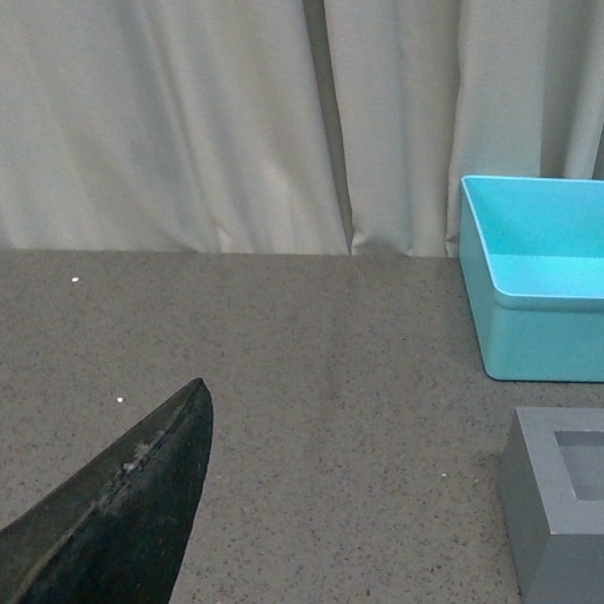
alignment offset from the tool axis to the gray cube located at (603,529)	10.7 centimeters right, then 17.8 centimeters down
the gray cube located at (603,529) along-axis offset from the jaw tips	9.9 centimeters
